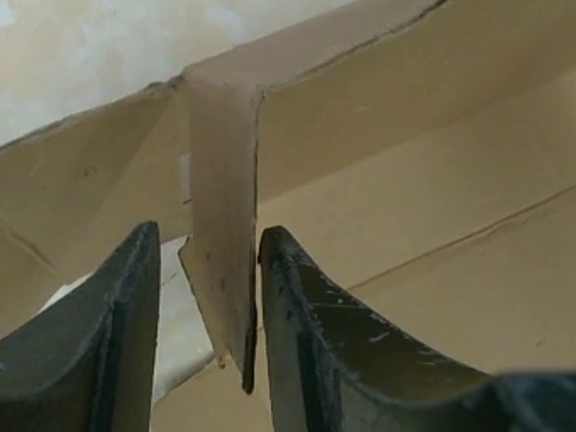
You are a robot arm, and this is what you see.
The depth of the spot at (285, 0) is 374 millimeters.
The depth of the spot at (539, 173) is 381 millimeters.
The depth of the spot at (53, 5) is 350 millimeters.
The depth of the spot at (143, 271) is 116 millimeters.
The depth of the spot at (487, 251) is 373 millimeters.
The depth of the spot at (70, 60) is 348 millimeters.
